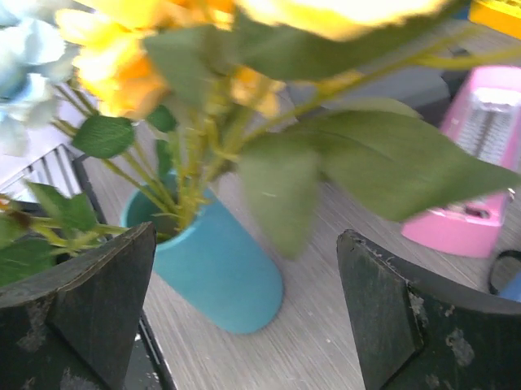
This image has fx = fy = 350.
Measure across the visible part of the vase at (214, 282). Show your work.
Physical span ≈ 8.3 cm
Edge pixels: (193, 306), (253, 239)
Span in pixels = √((253 − 193)² + (306 − 239)²) = 90 px
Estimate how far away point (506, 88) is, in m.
0.25
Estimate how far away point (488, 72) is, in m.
0.26
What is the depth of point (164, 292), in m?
0.47
